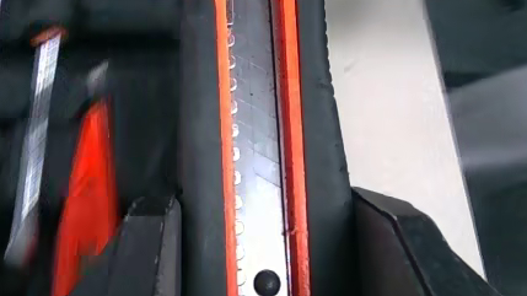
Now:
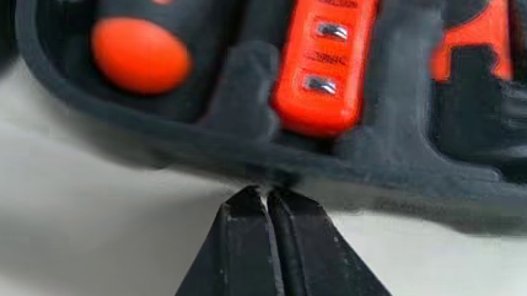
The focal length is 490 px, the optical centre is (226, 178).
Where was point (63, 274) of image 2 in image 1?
out of view
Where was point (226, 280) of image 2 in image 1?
on the gripper
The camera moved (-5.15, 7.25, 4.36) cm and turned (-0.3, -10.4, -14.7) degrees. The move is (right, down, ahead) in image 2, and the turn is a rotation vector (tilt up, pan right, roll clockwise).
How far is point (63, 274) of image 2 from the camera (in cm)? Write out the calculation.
Same point in image 1: out of view, so can't triangulate
Depth ~ 9.9 cm
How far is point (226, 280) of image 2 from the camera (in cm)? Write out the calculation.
Same point in image 1: it moves with the camera, so can't triangulate
Depth ~ 6.6 cm
